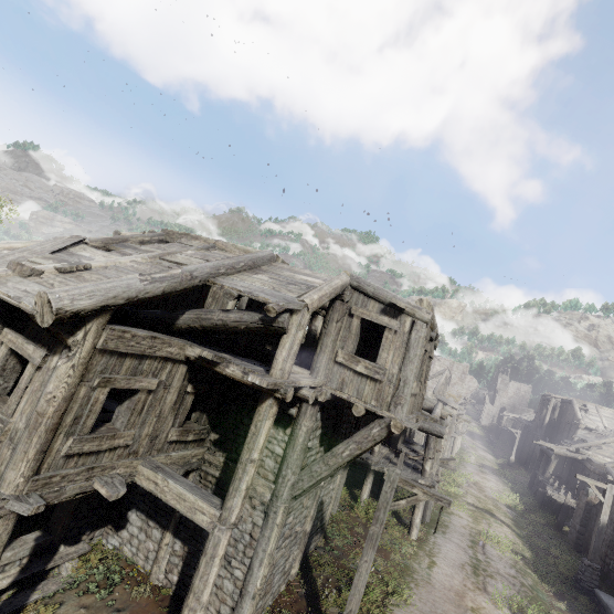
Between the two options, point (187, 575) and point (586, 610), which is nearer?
point (187, 575)

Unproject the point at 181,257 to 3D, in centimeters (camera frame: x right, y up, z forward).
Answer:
(-331, 128, 951)

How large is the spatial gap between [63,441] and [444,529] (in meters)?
17.2

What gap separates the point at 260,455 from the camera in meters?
7.07

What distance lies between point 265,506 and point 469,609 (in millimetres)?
8417

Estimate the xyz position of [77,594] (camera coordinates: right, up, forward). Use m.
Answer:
(-5.35, -6.76, 8.42)

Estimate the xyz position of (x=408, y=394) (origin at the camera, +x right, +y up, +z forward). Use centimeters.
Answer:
(243, -212, 837)

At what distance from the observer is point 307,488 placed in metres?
8.97

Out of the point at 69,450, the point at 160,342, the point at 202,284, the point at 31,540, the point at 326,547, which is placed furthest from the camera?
the point at 326,547

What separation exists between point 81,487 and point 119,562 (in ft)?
15.9

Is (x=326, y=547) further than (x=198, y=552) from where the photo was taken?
Yes

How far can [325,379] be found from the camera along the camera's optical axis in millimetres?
9182

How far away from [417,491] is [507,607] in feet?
27.4

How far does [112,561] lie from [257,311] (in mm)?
8121

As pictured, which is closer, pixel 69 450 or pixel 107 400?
pixel 69 450

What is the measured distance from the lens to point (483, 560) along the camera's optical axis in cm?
1481

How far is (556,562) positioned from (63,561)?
2137cm

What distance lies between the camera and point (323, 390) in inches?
345

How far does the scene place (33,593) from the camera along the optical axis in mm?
8188

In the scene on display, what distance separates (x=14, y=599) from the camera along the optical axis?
793 cm

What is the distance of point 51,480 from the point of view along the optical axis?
611cm

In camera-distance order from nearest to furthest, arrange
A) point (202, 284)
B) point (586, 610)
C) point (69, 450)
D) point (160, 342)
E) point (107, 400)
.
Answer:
1. point (69, 450)
2. point (160, 342)
3. point (202, 284)
4. point (107, 400)
5. point (586, 610)

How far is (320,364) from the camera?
914 centimetres
